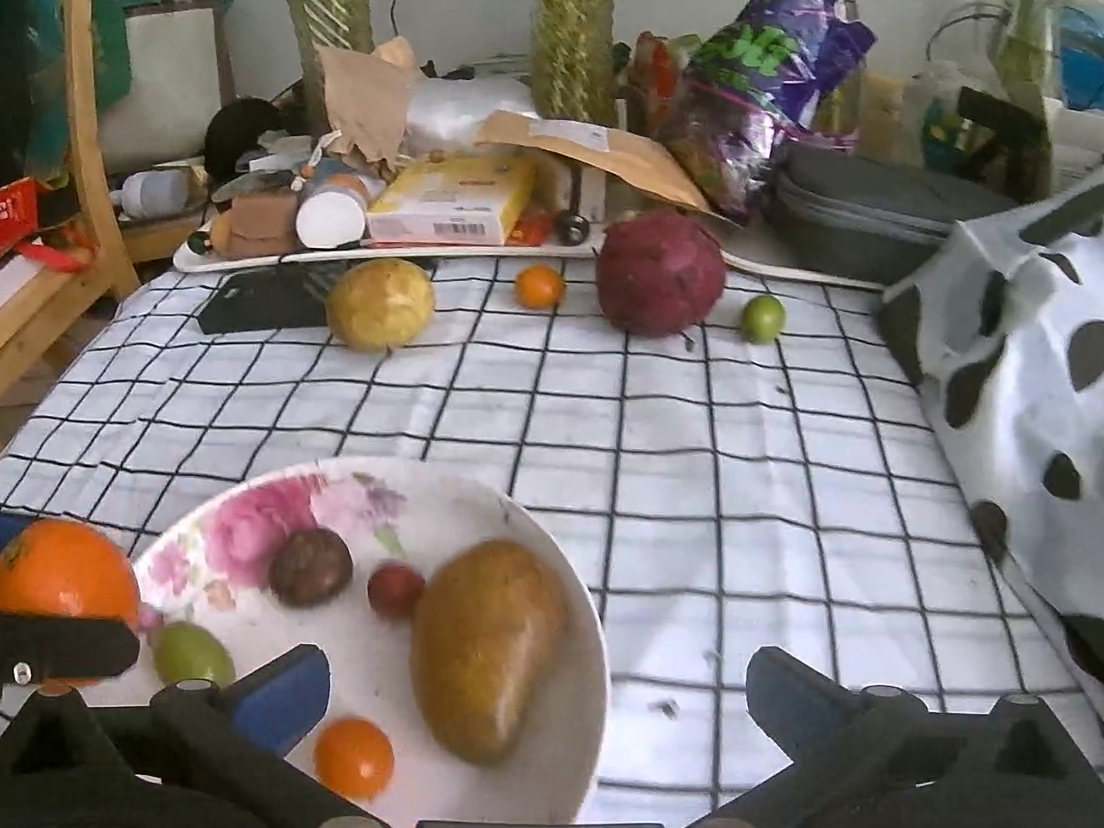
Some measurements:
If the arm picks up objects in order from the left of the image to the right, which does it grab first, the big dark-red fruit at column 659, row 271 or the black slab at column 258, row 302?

the black slab

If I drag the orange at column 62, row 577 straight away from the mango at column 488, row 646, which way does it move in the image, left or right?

left

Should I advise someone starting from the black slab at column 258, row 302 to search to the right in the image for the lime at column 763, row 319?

yes

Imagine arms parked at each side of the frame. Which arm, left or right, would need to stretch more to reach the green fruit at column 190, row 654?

right

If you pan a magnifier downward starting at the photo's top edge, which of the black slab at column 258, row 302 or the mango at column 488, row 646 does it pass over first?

the black slab

